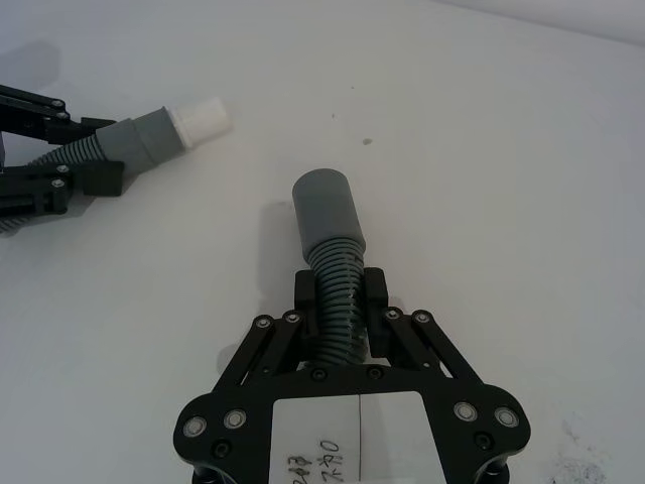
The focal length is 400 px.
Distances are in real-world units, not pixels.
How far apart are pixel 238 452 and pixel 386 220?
0.117 meters

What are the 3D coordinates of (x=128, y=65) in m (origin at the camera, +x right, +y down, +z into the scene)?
(-0.118, -0.107, 0.236)

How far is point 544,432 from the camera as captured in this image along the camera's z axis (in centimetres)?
14.0

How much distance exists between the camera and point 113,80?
231 millimetres

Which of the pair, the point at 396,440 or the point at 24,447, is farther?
the point at 24,447

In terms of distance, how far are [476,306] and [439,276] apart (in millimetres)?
19

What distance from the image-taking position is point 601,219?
0.181 m

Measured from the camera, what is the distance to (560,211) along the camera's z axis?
0.601 feet

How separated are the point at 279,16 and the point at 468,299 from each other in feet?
0.701

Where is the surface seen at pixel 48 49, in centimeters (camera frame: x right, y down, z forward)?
(-17.2, -12.0, 24.5)

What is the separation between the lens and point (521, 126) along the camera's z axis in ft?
0.681

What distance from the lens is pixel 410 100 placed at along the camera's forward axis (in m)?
0.218

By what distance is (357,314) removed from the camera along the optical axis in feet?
0.519

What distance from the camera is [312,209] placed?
0.176m

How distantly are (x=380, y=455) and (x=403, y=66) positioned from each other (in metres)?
0.209

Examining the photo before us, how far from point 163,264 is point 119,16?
0.191 metres

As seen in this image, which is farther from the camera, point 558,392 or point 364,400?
point 558,392

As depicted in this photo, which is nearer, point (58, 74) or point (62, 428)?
point (62, 428)

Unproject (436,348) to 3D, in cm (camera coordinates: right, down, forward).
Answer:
(3.9, 3.7, 13.8)

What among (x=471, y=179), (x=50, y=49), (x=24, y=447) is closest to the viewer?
(x=24, y=447)

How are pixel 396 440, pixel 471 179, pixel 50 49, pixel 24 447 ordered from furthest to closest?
pixel 50 49 → pixel 471 179 → pixel 24 447 → pixel 396 440

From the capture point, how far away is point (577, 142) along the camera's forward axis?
0.662 feet

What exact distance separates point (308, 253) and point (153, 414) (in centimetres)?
8.6
